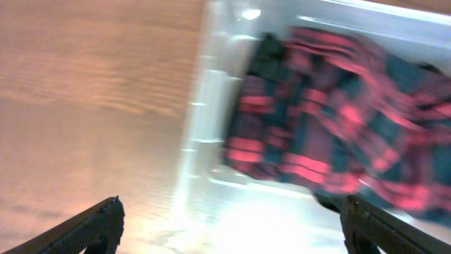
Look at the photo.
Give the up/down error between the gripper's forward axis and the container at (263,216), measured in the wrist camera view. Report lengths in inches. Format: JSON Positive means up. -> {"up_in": -9.2}
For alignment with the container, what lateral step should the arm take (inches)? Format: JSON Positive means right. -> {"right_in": 2.5}
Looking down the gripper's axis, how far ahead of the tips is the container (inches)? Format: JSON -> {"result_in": 8.3}
